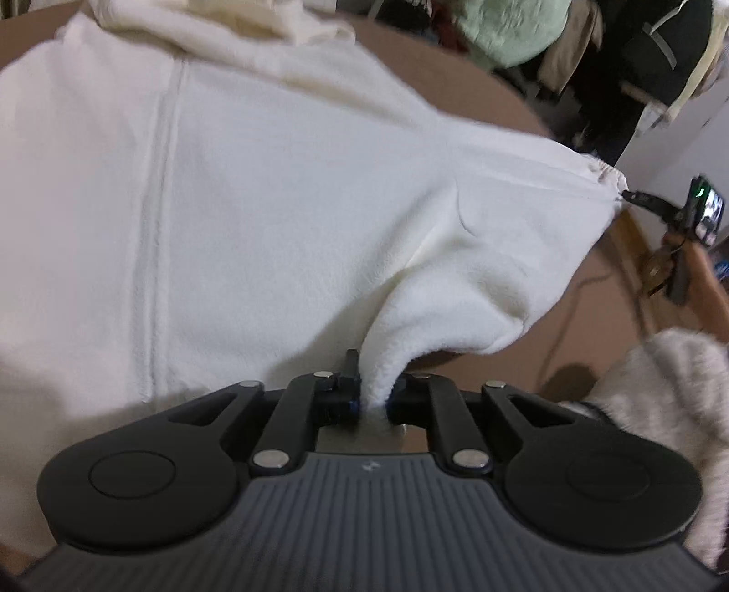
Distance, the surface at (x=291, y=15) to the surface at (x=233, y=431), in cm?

About 38.2 centimeters

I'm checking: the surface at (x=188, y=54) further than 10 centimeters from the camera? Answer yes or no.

Yes

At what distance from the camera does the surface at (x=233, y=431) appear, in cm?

About 7.4 centimeters

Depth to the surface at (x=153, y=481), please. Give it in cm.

About 4.9 centimeters

